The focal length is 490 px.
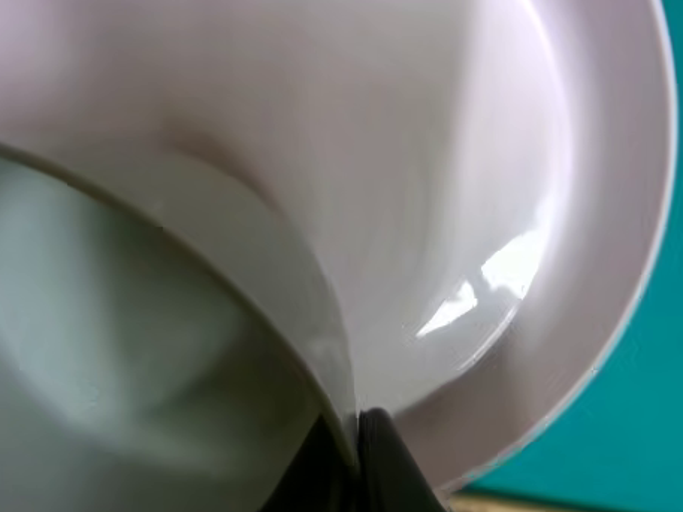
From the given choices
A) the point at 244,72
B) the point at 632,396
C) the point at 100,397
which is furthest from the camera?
the point at 632,396

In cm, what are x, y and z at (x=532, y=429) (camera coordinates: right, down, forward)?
(5.5, 5.0, 13.6)

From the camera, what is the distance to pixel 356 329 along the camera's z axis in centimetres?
13.8

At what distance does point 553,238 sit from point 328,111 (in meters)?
0.068

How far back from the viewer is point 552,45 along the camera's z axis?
0.107 m

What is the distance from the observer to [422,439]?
0.148m

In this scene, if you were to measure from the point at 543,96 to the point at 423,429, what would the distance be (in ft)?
0.329

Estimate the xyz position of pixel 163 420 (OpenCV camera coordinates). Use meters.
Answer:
(-0.049, 0.045, 0.135)

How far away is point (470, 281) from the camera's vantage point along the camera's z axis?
0.134 m

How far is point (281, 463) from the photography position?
132 millimetres

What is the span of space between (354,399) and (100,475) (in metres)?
0.071

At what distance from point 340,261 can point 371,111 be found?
4.0cm

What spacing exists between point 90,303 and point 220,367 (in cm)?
3.7

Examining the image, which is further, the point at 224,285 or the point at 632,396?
the point at 632,396

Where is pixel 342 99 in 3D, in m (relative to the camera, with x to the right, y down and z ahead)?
(0.000, -0.037, 0.114)

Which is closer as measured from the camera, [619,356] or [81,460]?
[81,460]

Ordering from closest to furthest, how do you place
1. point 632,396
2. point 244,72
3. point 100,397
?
point 244,72 → point 100,397 → point 632,396

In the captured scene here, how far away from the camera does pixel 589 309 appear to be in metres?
0.127

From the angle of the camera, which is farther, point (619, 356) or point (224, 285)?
point (619, 356)

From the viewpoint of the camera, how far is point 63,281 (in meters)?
0.124

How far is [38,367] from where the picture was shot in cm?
12.6

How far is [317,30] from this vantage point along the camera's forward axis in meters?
0.107

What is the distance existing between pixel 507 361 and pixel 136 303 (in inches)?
4.10
